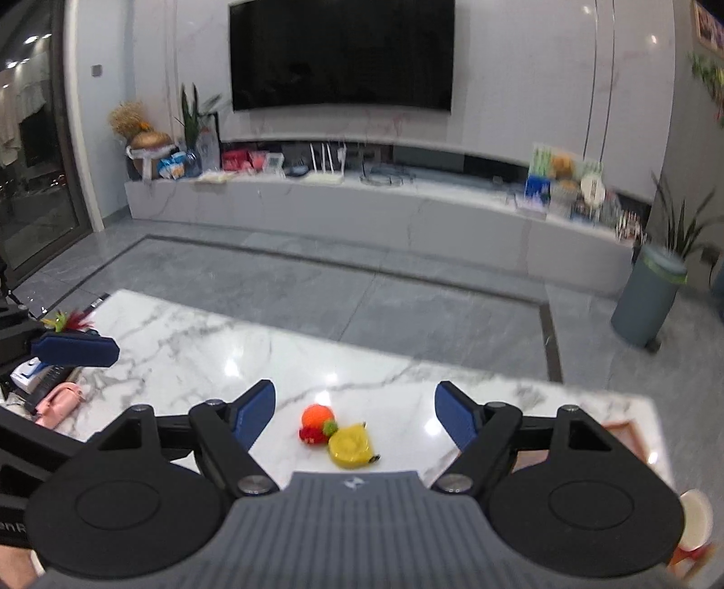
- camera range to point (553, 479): 2.0 inches.
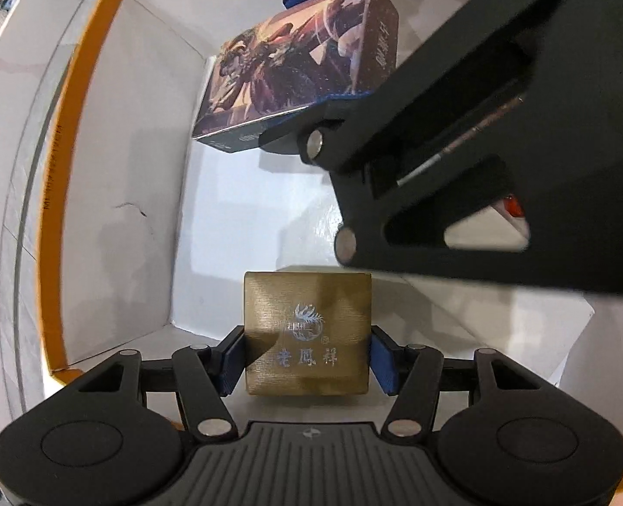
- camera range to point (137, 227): 7.3 inches.
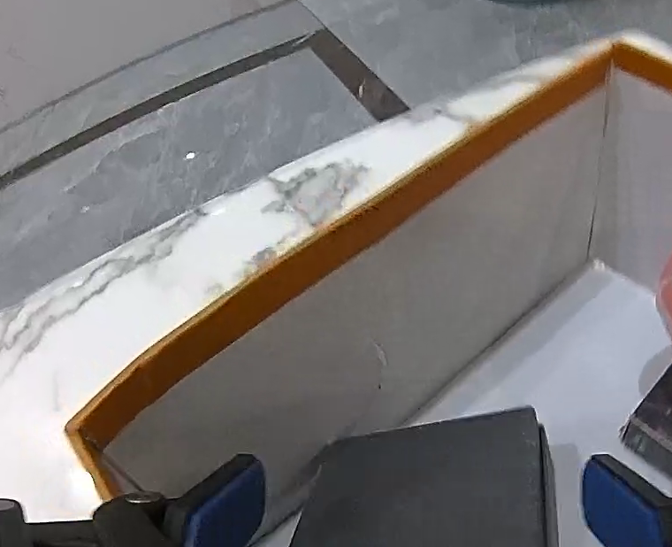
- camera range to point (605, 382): 9.8 inches.
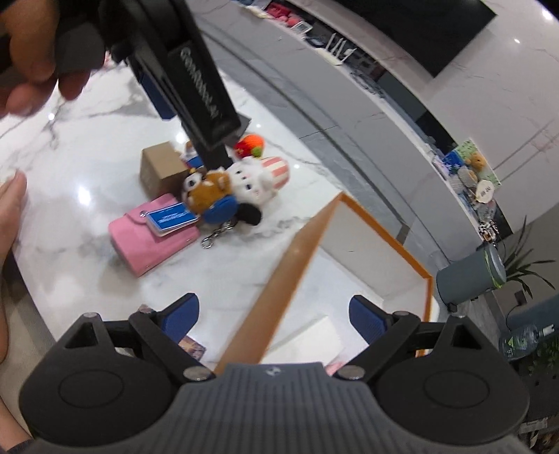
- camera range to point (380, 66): 55.8 inches.
